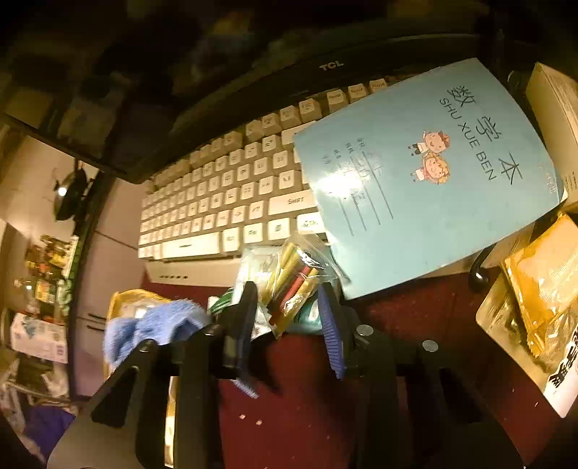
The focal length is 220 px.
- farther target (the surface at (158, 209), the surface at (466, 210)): the surface at (158, 209)
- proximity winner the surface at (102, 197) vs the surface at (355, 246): the surface at (355, 246)
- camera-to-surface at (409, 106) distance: 11 cm
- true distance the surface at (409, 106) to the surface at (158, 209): 29 cm
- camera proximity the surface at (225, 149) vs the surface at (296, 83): the surface at (296, 83)
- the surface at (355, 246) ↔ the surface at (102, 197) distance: 113 cm
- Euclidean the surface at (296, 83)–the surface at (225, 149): 9 cm
